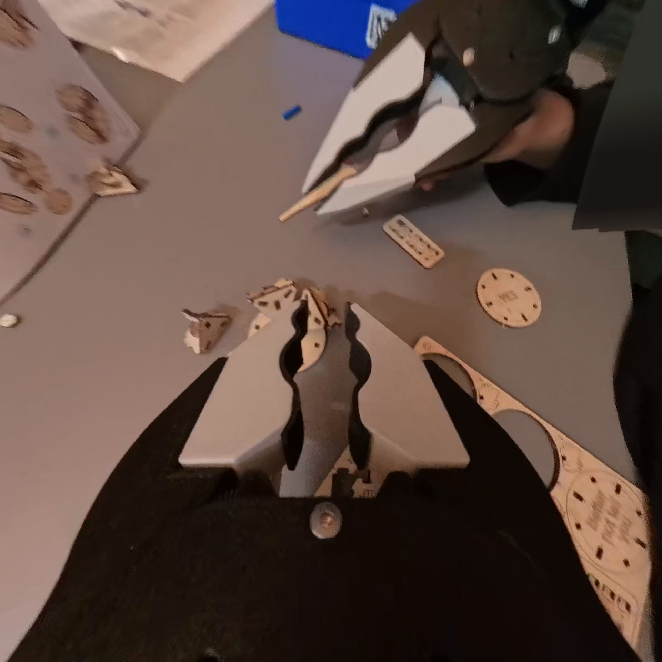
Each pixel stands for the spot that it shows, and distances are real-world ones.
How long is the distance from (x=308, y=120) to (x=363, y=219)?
13.6cm

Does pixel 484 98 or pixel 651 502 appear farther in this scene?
pixel 651 502

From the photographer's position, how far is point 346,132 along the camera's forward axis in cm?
16.8

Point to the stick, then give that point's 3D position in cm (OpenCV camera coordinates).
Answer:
(310, 198), at (-1.3, -8.6, 18.0)

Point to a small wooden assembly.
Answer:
(313,324)

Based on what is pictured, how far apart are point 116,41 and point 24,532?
45.2 centimetres

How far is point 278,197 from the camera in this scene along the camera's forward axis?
0.796 feet

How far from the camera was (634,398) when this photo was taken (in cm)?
19.5

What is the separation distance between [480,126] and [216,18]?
0.390 metres

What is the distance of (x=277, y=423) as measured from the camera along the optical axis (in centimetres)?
7.2

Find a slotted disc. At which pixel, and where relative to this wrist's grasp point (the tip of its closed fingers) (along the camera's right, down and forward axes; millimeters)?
(508, 302), offset (142, -8, 69)

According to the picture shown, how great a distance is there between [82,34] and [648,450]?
0.629 meters

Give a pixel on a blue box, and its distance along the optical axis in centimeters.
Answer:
(322,25), 31.9 centimeters

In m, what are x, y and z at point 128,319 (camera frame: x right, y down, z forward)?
(-0.138, -0.008, 0.189)

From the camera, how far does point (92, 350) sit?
179 mm

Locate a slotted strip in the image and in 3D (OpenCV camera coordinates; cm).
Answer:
(413, 245), at (7.0, -7.2, 23.4)

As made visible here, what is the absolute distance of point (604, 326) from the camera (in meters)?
0.225

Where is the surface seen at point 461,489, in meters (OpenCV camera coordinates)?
(0.028, 0.034, 0.059)

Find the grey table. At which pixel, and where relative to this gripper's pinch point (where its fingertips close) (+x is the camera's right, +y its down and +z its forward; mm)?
(179, 250), offset (-116, -47, 60)

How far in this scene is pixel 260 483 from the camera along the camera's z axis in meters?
0.058

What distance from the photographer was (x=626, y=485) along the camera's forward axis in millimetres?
178

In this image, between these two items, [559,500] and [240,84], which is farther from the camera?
[240,84]

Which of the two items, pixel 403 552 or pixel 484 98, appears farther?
pixel 484 98
